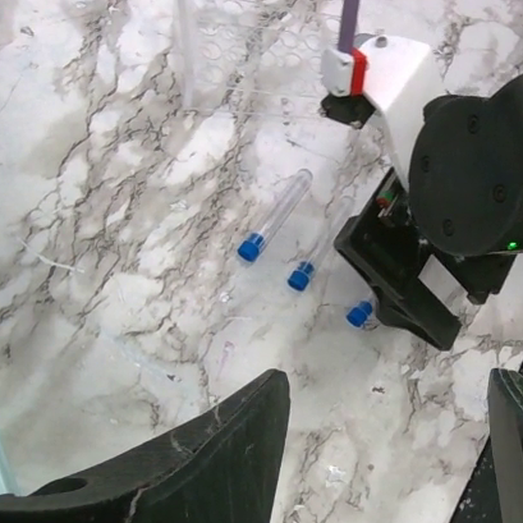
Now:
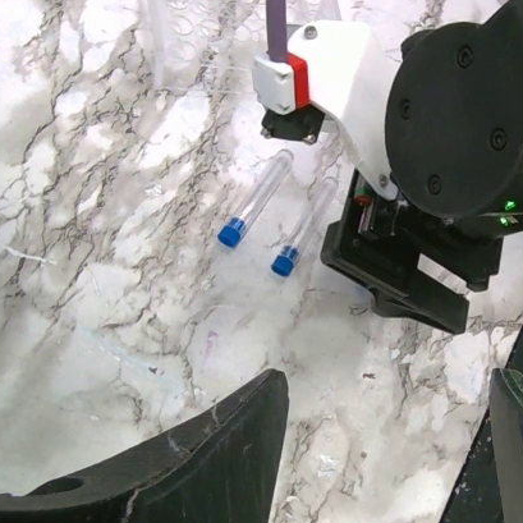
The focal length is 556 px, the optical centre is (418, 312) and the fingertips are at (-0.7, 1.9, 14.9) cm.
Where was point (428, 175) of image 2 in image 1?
[442, 220]
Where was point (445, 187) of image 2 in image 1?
[457, 230]
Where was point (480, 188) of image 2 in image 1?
[485, 233]
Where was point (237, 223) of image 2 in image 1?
[256, 238]
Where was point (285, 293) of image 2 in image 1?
[300, 307]
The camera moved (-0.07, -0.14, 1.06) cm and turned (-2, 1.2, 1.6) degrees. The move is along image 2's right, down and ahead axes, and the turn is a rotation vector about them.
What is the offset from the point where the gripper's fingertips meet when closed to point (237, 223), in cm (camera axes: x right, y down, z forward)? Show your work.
Same point in image 1: (256, 238)
Lens distortion: small
With the camera's turn undone = (256, 238) rotated by (2, -1.2, -1.6) degrees = (240, 222)
Parallax in x = 240 - 237 = 3 px, too small to triangulate
Estimated depth ≈ 35.8 cm
Right of the camera = (x - centre x) · depth / focal length = (237 - 418) · 35.8 / 556 = -11.7 cm
Down from the camera = (y - centre y) · depth / focal length = (223 - 312) · 35.8 / 556 = -5.7 cm
Offset = (right, down, depth) - fingertips = (-11.7, -5.7, 35.8) - (-0.7, 1.9, 14.9) = (-11.0, -7.6, 20.9) cm
Between the fingers? no
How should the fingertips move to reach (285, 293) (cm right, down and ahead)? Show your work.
Same point in image 1: (300, 307)
Lens distortion: small
With the camera's turn undone = (300, 307) rotated by (2, -1.2, -1.6) degrees = (287, 291)
Parallax in x = 287 - 285 = 2 px, too small to triangulate
Estimated depth ≈ 37.1 cm
Right of the camera = (x - centre x) · depth / focal length = (285 - 418) · 37.1 / 556 = -8.9 cm
Down from the camera = (y - centre y) · depth / focal length = (293 - 312) · 37.1 / 556 = -1.3 cm
Offset = (right, down, depth) - fingertips = (-8.9, -1.3, 37.1) - (-0.7, 1.9, 14.9) = (-8.2, -3.2, 22.2) cm
Between the fingers? no
